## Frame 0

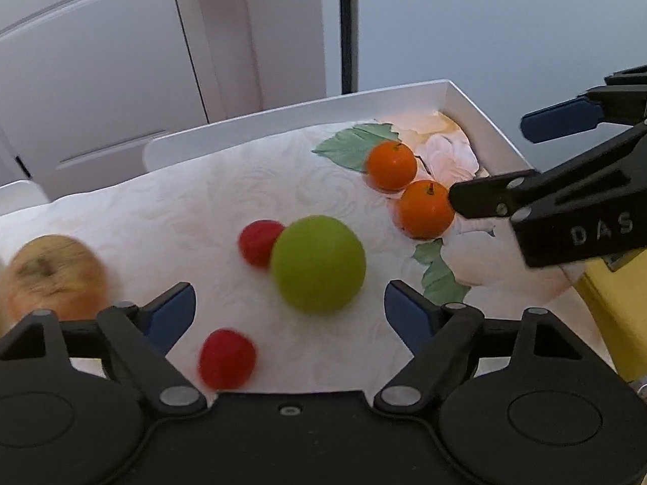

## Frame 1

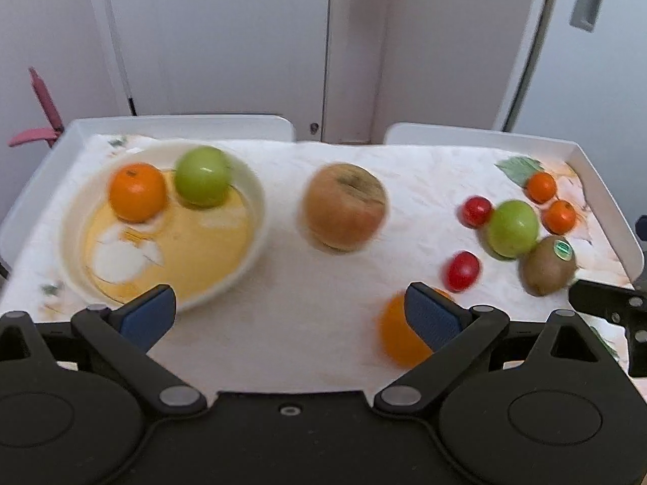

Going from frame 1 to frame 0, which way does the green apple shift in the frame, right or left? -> right
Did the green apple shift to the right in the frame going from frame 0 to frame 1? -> no
